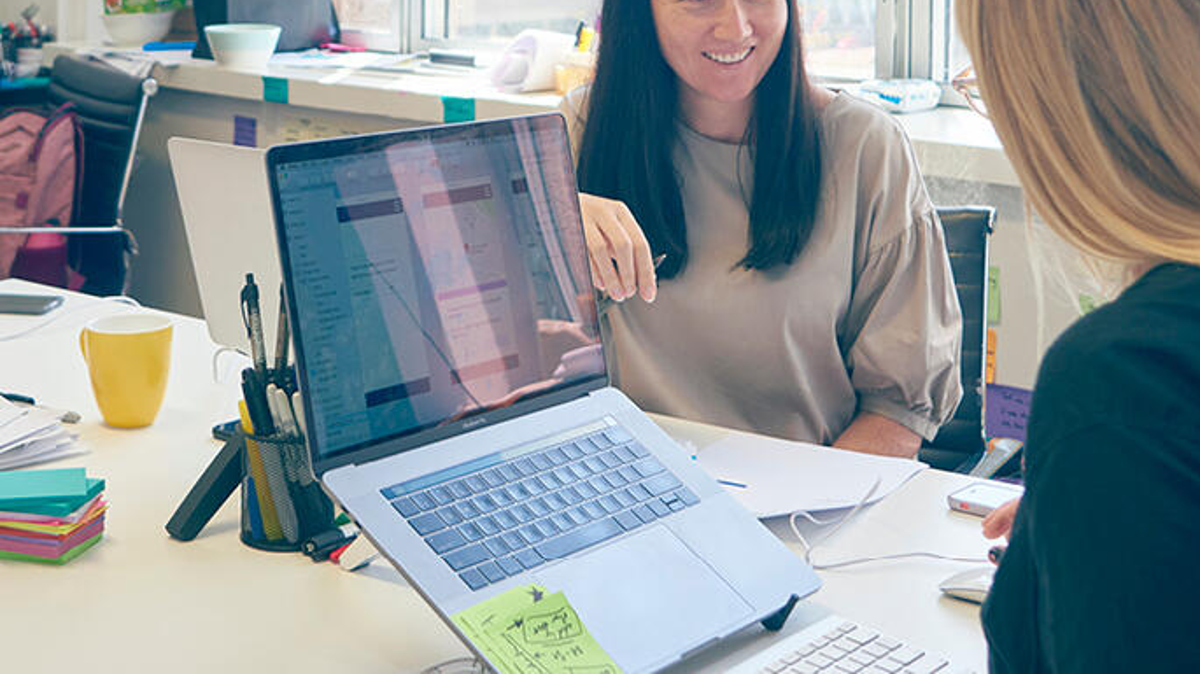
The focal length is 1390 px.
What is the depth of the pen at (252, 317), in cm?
126.4
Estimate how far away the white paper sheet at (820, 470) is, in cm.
138.3
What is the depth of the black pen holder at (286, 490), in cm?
122.7
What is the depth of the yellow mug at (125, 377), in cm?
150.2
